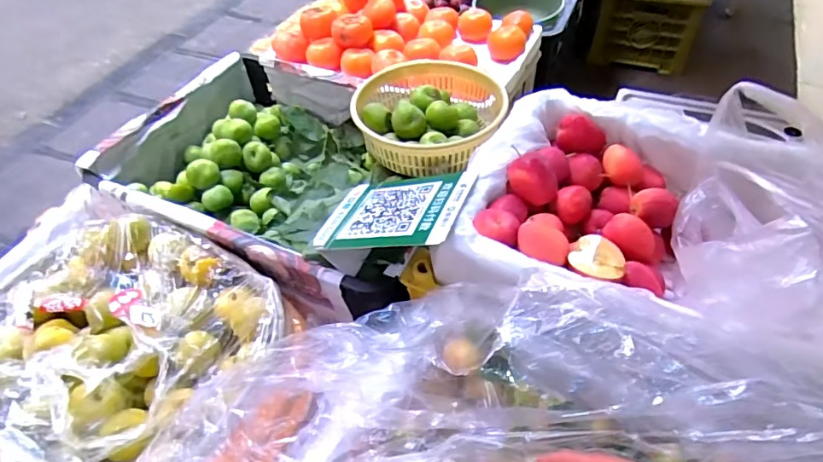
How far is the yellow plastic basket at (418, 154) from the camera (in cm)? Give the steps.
Edges: (349, 110), (508, 110)
Real span ≈ 21.2 cm
Span in pixels = 508 - 349 = 159 px
Focal length ≈ 510 px
Depth = focal length × real span / span in pixels = 510 × 21.2 / 159 = 68.0 cm
